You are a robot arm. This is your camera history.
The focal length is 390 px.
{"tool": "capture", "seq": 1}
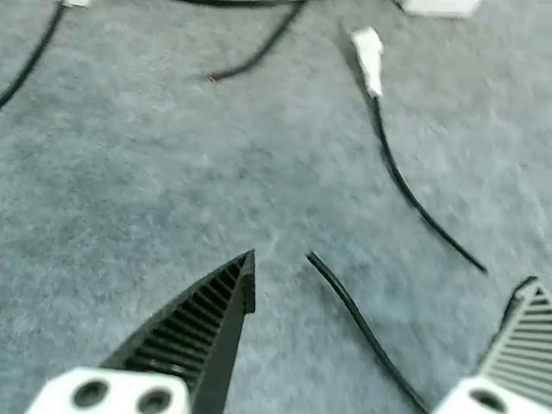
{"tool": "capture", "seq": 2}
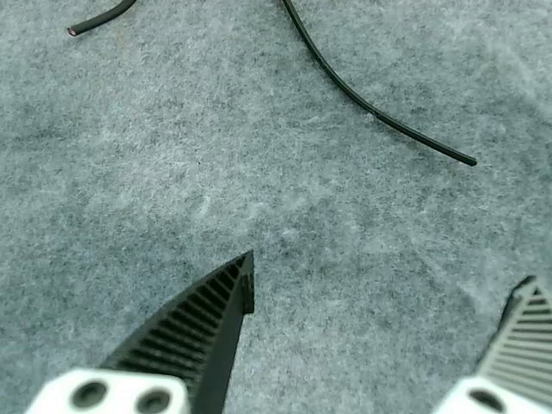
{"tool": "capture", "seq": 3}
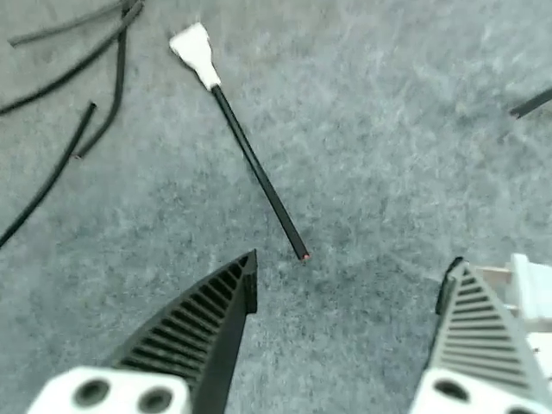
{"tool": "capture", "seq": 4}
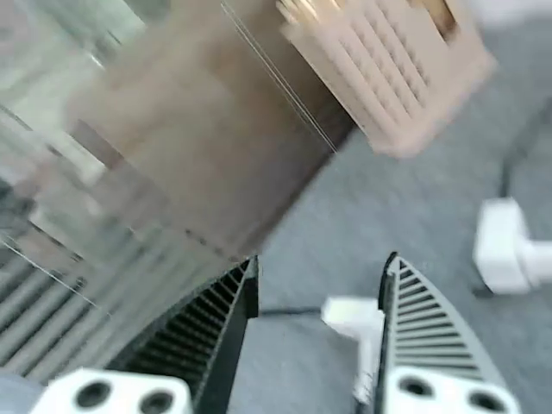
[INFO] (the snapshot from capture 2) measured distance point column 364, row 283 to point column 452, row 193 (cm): 6
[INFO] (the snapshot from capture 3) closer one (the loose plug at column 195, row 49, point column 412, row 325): point column 412, row 325
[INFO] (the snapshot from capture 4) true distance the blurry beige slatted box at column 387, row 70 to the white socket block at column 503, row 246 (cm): 19
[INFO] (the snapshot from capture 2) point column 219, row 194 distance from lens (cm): 18
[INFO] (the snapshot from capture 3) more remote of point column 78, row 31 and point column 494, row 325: point column 78, row 31
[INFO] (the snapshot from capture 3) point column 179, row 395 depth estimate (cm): 7
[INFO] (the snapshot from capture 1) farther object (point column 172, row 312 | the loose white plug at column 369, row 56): loose white plug at column 369, row 56
